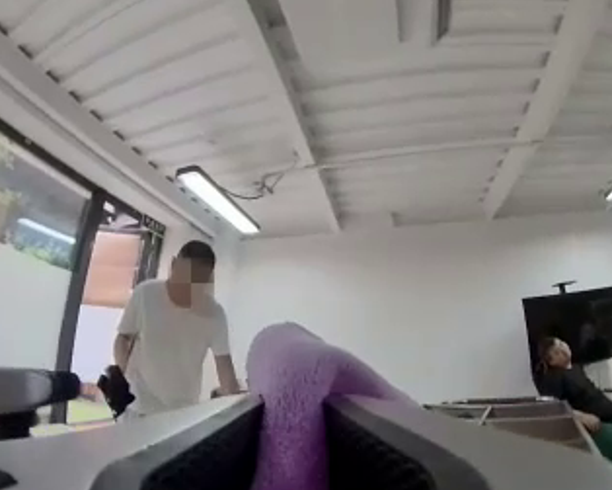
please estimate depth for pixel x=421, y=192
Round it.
around 10ft
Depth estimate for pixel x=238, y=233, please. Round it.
around 13ft
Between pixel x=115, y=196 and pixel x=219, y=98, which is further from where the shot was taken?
pixel x=115, y=196
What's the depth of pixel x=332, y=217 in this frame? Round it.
around 11ft
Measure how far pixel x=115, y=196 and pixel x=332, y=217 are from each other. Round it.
around 8ft
